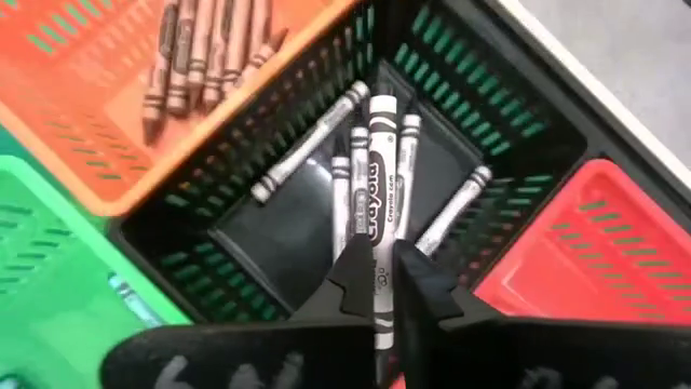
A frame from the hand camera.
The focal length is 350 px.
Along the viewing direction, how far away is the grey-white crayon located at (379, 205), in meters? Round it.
0.11 m
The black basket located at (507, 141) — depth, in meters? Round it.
0.17 m
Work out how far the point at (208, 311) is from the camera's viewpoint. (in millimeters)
124 mm
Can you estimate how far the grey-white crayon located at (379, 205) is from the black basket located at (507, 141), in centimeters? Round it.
10 cm
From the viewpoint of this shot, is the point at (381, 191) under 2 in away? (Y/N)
N
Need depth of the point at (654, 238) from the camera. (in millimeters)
138 mm
